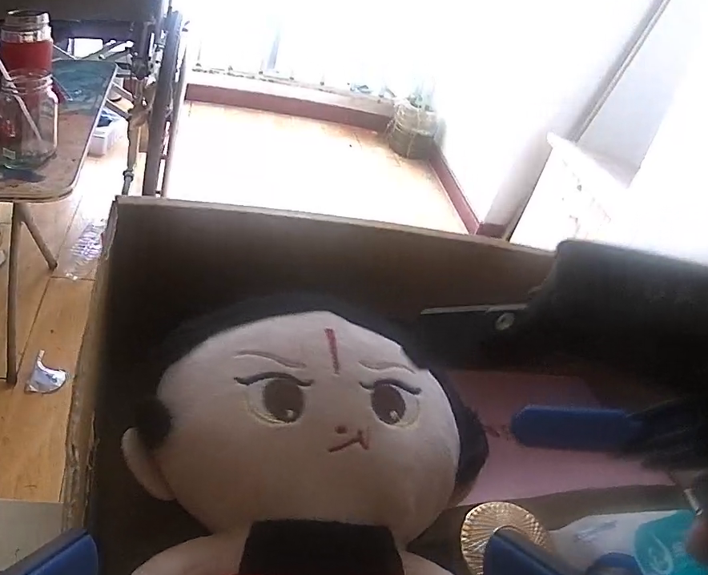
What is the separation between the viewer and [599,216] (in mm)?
1429

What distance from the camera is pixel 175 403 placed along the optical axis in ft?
0.720

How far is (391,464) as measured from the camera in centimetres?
21.7

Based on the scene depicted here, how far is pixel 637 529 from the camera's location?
0.925 feet

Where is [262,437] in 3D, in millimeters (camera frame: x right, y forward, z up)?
(-33, 209, -54)

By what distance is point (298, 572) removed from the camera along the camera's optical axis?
192 millimetres

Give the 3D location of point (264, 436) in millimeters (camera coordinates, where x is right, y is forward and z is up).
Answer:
(-32, 210, -53)

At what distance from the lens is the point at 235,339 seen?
0.775 feet

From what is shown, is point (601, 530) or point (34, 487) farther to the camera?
point (34, 487)

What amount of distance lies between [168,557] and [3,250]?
4.580 ft

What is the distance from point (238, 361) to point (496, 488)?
162 mm

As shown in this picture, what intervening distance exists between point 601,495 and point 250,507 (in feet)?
0.684

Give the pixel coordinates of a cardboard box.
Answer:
(118, 266)

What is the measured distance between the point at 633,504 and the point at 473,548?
0.368 ft

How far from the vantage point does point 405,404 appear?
23.2 cm

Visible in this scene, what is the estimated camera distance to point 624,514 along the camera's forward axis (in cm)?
29.1
